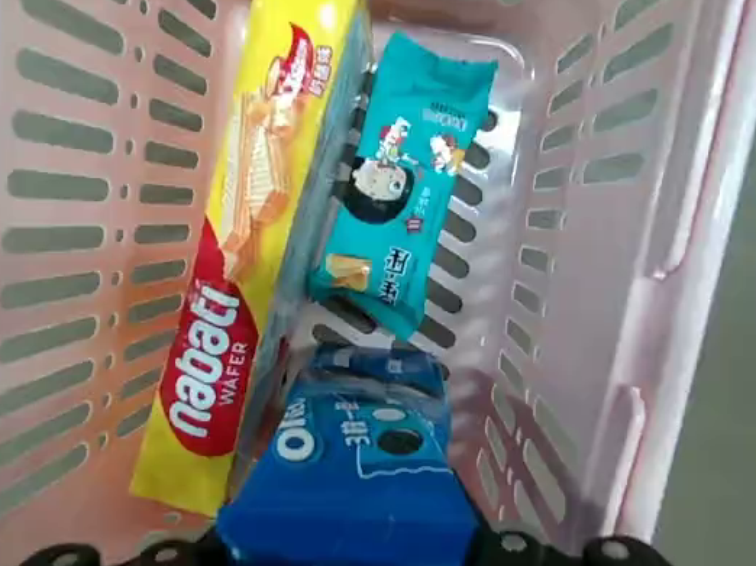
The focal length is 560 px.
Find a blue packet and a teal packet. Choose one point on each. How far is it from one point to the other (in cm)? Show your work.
Blue packet: at (352, 523), depth ≈ 11.1 cm
Teal packet: at (429, 100), depth ≈ 23.9 cm
Offset across the image ≈ 13.0 cm
Depth offset = 23.9 − 11.1 = 12.8 cm
Distance = √(offset across the image² + depth offset²) = √(13.0² + 12.8²) = 18.2 cm
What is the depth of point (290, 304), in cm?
23.6
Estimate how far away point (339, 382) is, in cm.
20.3
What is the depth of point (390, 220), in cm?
24.3
